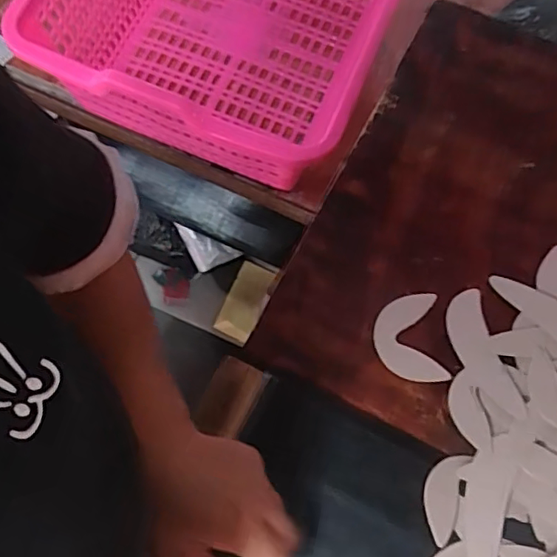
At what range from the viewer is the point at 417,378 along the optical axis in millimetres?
456

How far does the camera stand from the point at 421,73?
0.589 m

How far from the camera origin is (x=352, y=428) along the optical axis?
445 millimetres

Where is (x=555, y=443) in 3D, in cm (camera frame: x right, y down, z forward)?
(20.2, 12.0, 42.4)

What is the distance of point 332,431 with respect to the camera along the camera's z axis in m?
0.443

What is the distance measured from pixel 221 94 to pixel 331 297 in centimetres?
41.5

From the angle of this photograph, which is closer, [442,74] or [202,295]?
[442,74]

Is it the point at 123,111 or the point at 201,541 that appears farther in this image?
the point at 123,111

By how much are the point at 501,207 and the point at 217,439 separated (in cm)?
31.3

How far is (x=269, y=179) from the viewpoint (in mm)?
710

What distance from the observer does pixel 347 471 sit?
43.1 centimetres

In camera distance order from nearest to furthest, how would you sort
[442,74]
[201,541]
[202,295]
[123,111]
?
[201,541] < [442,74] < [123,111] < [202,295]

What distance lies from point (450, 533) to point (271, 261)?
2.685ft

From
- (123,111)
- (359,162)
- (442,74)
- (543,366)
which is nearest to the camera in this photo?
(543,366)

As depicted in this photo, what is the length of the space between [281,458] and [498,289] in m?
0.224

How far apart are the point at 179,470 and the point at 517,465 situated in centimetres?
24.4

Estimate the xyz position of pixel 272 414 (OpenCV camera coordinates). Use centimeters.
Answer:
(-0.5, 10.4, 44.2)

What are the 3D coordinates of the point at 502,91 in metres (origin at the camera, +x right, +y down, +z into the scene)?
(0.217, -0.180, 0.561)

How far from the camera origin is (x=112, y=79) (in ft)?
1.860

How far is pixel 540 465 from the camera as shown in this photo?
0.421 meters

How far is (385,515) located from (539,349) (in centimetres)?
17.6

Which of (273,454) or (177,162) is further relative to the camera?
(177,162)

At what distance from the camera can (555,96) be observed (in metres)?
0.554
